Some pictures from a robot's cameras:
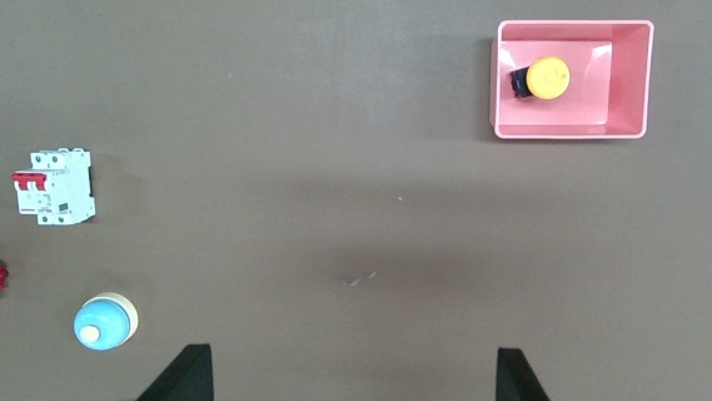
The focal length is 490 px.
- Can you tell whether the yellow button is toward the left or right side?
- right
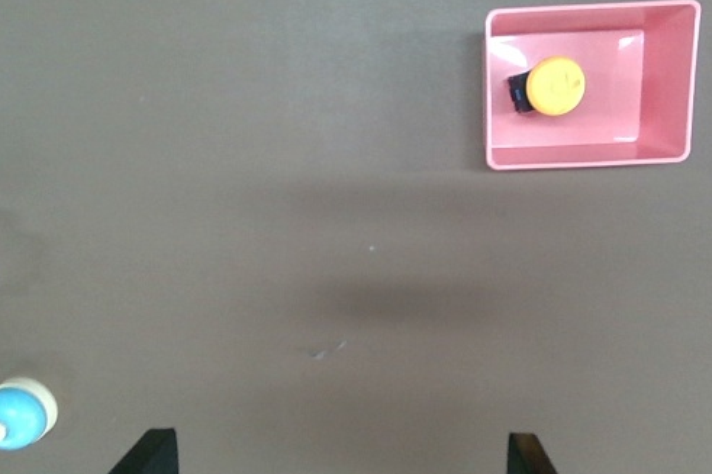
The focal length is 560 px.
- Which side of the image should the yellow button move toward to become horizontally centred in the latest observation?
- left
